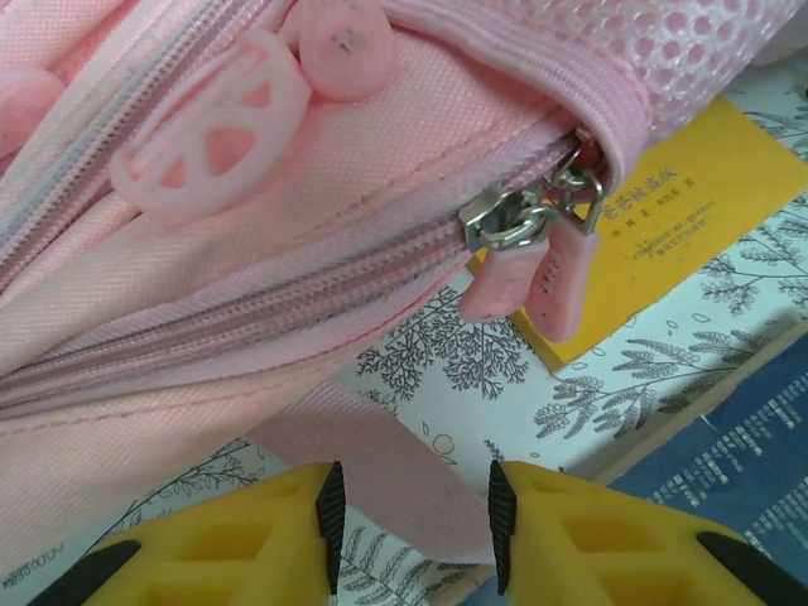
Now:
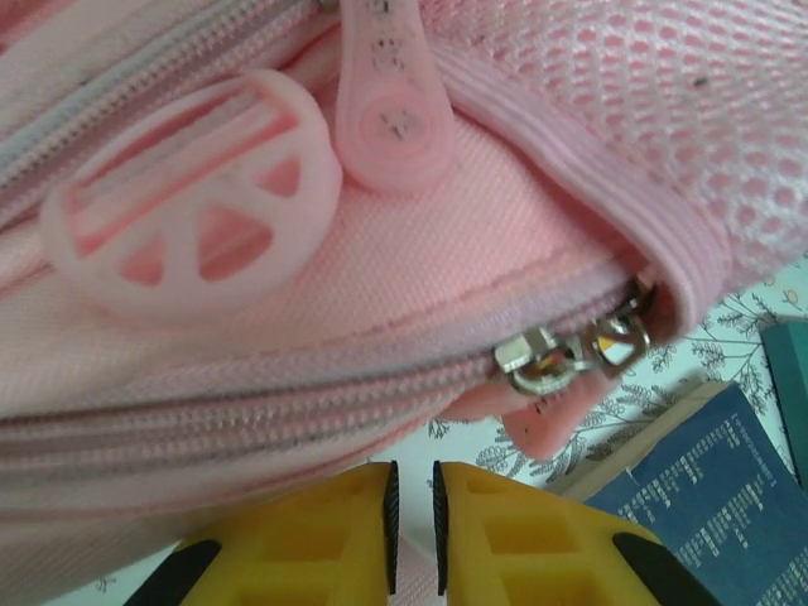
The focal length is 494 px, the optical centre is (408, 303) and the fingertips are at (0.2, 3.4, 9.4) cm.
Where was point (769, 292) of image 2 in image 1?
out of view
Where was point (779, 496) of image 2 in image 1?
out of view
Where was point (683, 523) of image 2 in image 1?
[780, 472]
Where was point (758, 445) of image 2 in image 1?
out of view
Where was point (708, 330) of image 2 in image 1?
[798, 265]
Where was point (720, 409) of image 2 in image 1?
out of view
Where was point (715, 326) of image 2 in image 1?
[806, 260]
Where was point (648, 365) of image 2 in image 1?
[724, 309]
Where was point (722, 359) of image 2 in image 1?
out of view
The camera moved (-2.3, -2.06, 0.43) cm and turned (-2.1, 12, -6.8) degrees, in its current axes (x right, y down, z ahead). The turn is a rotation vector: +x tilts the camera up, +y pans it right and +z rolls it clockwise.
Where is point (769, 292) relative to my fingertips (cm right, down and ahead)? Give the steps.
Same point in image 1: out of view, so can't triangulate
Depth by eye: about 25.8 cm
Right of the camera: about 19.1 cm
Down from the camera: about -0.6 cm
From the fingertips = (right, down, depth) - fingertips = (19.1, -0.6, 25.8) - (0.2, 3.4, 9.4) = (18.9, -4.0, 16.4) cm
Between the fingers? no
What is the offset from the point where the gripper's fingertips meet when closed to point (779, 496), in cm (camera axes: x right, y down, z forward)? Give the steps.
Same point in image 1: out of view, so can't triangulate
Depth by eye: about 20.4 cm
Right of the camera: about 15.6 cm
Down from the camera: about 8.1 cm
From the fingertips = (right, down, depth) - fingertips = (15.6, 8.1, 20.4) - (0.2, 3.4, 9.4) = (15.4, 4.7, 11.0) cm
Between the fingers? no
